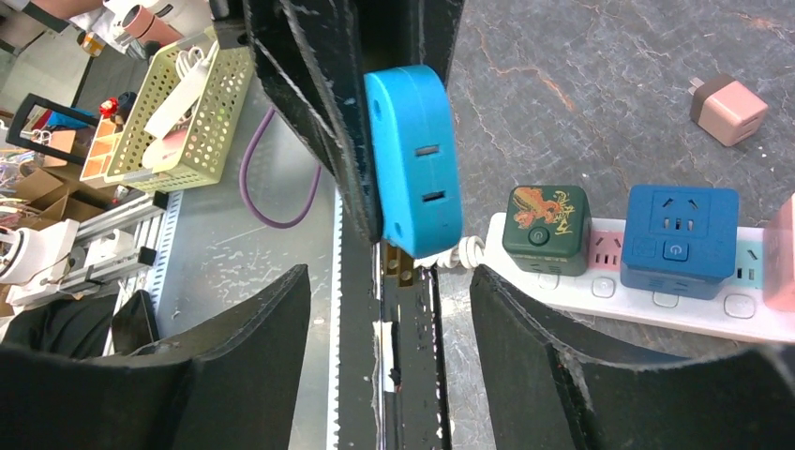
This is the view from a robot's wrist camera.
To make space for a caption beside the white power strip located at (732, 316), away from the blue cube adapter, should the image be padded on the right or left edge? right
Suppose you skip the blue cube adapter except when it is nearer the camera than the white power strip. Do you skip the blue cube adapter? no
Which direction, left or right in the image, do you nudge the green cube located at (547, 219) to move it nearer the blue cube adapter? left
An arrow in the image starts at the white power strip and ends at the green cube located at (547, 219). Ignoring vertical movement, which way does it point, right or left? left
If this image were a map with north pointing down, which of the white power strip or the green cube located at (547, 219) would lie further north? the white power strip
In a depth map from this camera where larger values mean farther, would the blue cube adapter have a smaller value than the white power strip? yes
